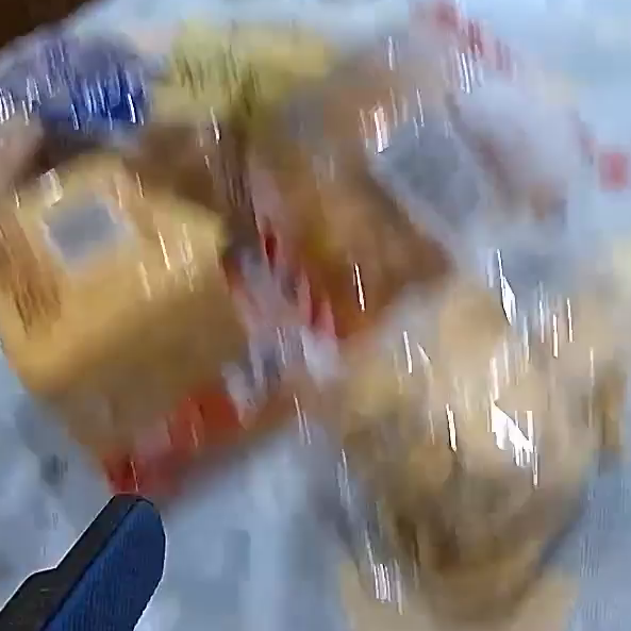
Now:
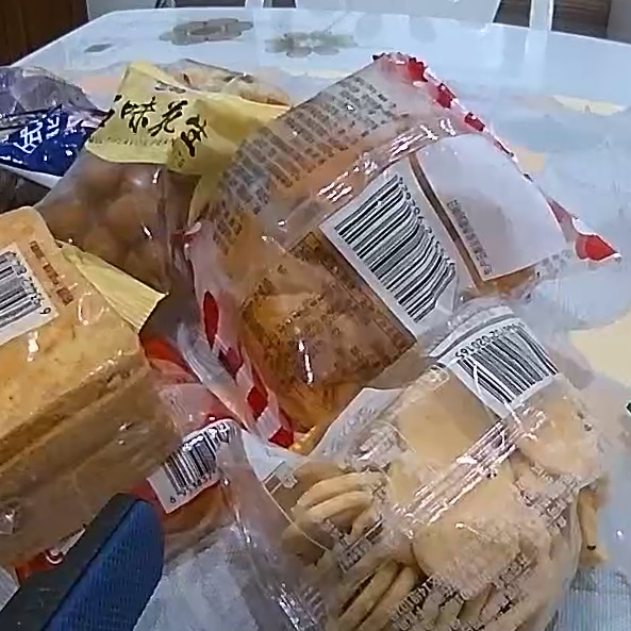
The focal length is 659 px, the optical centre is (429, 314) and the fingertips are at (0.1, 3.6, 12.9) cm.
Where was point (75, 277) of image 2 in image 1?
[148, 205]
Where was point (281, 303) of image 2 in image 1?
[333, 230]
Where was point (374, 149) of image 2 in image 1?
[410, 93]
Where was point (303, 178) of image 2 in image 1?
[348, 120]
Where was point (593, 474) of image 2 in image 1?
[615, 376]
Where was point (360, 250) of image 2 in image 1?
[401, 182]
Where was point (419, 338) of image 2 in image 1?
[453, 251]
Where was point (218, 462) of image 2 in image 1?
[283, 366]
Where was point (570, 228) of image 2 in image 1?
[598, 155]
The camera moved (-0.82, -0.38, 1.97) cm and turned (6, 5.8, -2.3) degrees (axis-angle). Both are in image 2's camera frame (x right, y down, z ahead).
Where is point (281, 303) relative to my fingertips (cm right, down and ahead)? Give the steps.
Match in image 1: (333, 230)
Lens distortion: small
Corrected for the turn = (333, 230) rotated by (-6, -5.8, 2.3) degrees = (267, 293)
Shift in x = 267 − 281 = -14 px
Pixels from centre = 267 − 429 = -162 px
Depth = (focal length × move right − pixels from centre × move ahead) ÷ shift = (659 × (-0.82) − (-162) × 1.97) ÷ (-14) = (-540.38 − (-319.14)) ÷ (-14) = -221.24 ÷ (-14) = 15.8 cm
Right of the camera = (x − centre x) × depth ÷ focal length = (281 − 429) × 15.8 ÷ 659 = -3.5 cm
Down from the camera = (y − centre y) × depth ÷ focal length = (303 − 314) × 15.8 ÷ 659 = -0.3 cm
From the fingertips = (right, down, depth) − fingertips = (-3.5, -0.3, 15.8) − (0.1, 3.6, 12.9) = (-3.6, -3.9, 2.9) cm
Would closing now pinch that exact spot? no
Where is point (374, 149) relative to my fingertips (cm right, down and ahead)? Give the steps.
Match in image 1: (410, 93)
Lens distortion: small
Corrected for the turn = (410, 93) rotated by (-6, -5.8, 2.3) degrees = (352, 164)
Shift in x = 352 − 374 = -22 px
Pixels from centre = 352 − 429 = -77 px
Depth = (focal length × move right − pixels from centre × move ahead) ÷ shift = (659 × (-0.82) − (-77) × 1.97) ÷ (-22) = (-540.38 − (-151.69)) ÷ (-22) = -388.69 ÷ (-22) = 17.7 cm
Right of the camera = (x − centre x) × depth ÷ focal length = (374 − 429) × 17.7 ÷ 659 = -1.5 cm
Down from the camera = (y − centre y) × depth ÷ focal length = (149 − 314) × 17.7 ÷ 659 = -4.4 cm
From the fingertips = (right, down, depth) − fingertips = (-1.5, -4.4, 17.7) − (0.1, 3.6, 12.9) = (-1.6, -8.0, 4.8) cm
Would closing now pinch that exact spot? no
